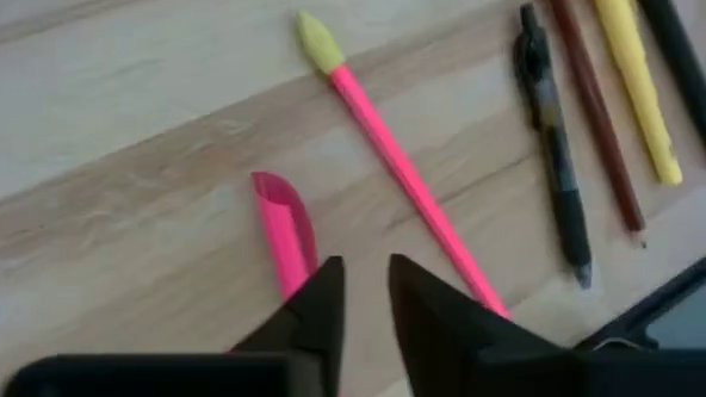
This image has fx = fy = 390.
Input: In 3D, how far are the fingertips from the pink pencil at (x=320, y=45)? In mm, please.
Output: 86 millimetres
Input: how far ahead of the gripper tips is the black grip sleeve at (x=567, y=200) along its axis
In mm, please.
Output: 81 millimetres
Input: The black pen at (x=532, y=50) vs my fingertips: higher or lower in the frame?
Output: higher
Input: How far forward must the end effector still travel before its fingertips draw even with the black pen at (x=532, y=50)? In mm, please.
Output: 89 millimetres
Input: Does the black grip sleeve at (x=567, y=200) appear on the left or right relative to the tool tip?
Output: right
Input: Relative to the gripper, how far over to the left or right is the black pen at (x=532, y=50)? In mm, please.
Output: 82 millimetres to the right
